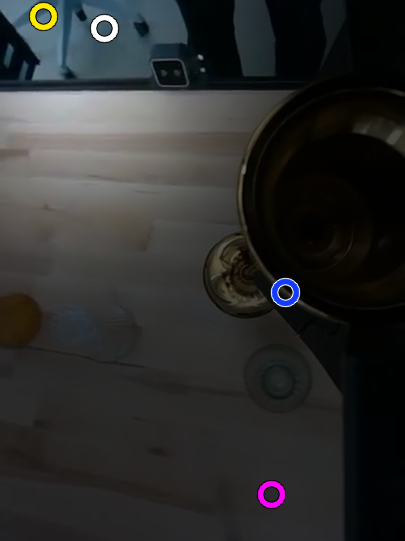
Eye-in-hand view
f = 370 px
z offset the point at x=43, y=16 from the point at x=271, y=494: 1364 millimetres
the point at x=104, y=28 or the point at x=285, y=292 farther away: the point at x=104, y=28
